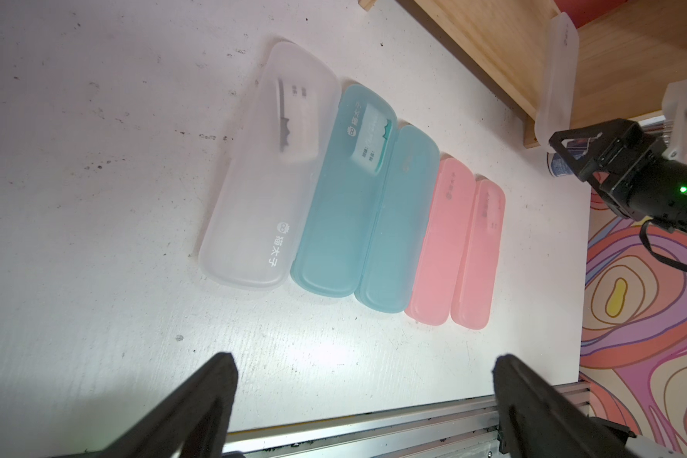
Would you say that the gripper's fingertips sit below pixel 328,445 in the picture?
No.
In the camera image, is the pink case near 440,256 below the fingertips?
No.
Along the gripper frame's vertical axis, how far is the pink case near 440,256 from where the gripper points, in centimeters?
The gripper's vertical error to the pink case near 440,256, expressed in its own frame, is 11.6 cm down.
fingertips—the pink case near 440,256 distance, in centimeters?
The pink case near 440,256 lies roughly 28.6 cm from the fingertips.
